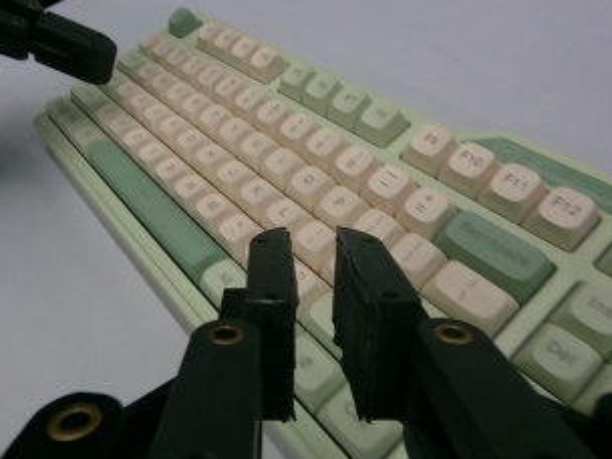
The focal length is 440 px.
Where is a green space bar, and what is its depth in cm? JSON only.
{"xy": [192, 248], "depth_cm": 18.7}
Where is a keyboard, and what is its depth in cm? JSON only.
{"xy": [230, 143], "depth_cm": 22.2}
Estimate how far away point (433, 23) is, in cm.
30.5
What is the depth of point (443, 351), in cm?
6.5
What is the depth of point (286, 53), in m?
0.252
